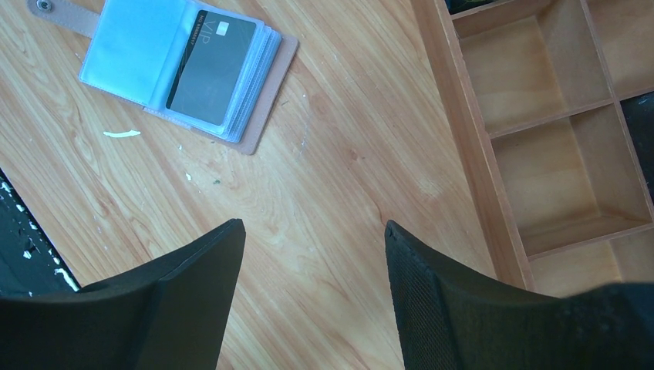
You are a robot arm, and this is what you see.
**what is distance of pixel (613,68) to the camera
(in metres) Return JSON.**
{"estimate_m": 0.252}

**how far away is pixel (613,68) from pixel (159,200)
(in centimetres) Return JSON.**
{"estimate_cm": 37.9}

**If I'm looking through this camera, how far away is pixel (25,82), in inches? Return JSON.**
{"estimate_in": 11.5}

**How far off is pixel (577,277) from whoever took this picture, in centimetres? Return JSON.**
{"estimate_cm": 25.6}

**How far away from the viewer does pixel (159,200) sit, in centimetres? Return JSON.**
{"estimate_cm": 28.4}

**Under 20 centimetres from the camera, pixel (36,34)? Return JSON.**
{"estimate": false}

